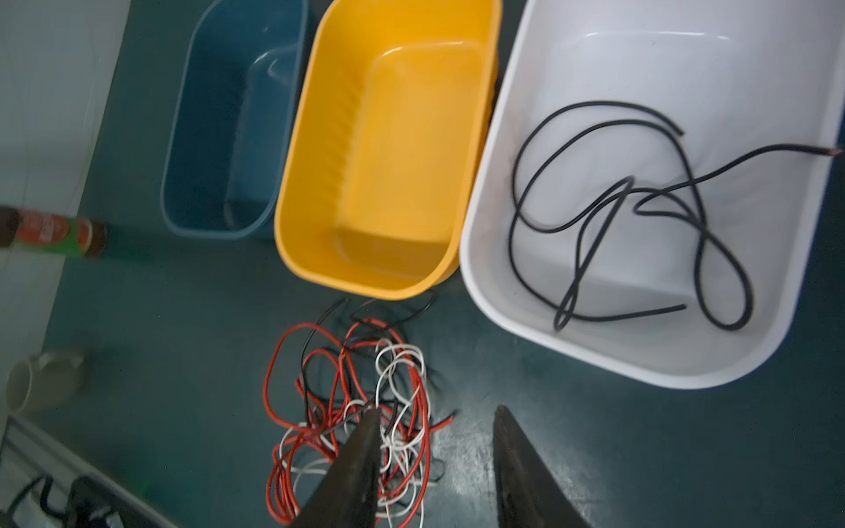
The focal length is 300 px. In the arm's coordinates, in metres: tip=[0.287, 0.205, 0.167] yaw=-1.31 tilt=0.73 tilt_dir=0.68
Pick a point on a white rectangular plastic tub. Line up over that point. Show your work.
White rectangular plastic tub: pixel (737, 67)
Spot straight below the gripper: (497, 362)
Error right in the image ≈ 0.175 m
Error up in the image ≈ 0.193 m
Image right, in the arm's axes = (cos(yaw), sin(yaw)) = (cos(-1.31), sin(-1.31)) = (0.258, -0.966)
Image up, in the arm's axes = (-sin(yaw), cos(yaw)) = (0.966, 0.258)
Move = error right · image right + error up · image up = 0.175 · (0.258, -0.966) + 0.193 · (0.966, 0.258) = (0.232, -0.119) m
New position = tip + move = (0.287, 0.205) + (0.232, -0.119) = (0.519, 0.086) m
Distance to move = √(0.232² + (-0.119)²) = 0.261 m
Lined up to begin with (within 0.02 m)? 0.261 ≥ 0.02, so no
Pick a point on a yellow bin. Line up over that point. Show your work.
Yellow bin: pixel (400, 78)
Spot straight below the gripper: (497, 362)
Error right in the image ≈ -0.088 m
Error up in the image ≈ 0.263 m
Image right, in the arm's axes = (cos(yaw), sin(yaw)) = (cos(-1.31), sin(-1.31)) = (0.258, -0.966)
Image up, in the arm's axes = (-sin(yaw), cos(yaw)) = (0.966, 0.258)
Move = error right · image right + error up · image up = -0.088 · (0.258, -0.966) + 0.263 · (0.966, 0.258) = (0.231, 0.153) m
New position = tip + move = (0.287, 0.205) + (0.231, 0.153) = (0.518, 0.358) m
Distance to move = √(0.231² + 0.153²) = 0.277 m
Lined up to begin with (within 0.02 m)? 0.277 ≥ 0.02, so no
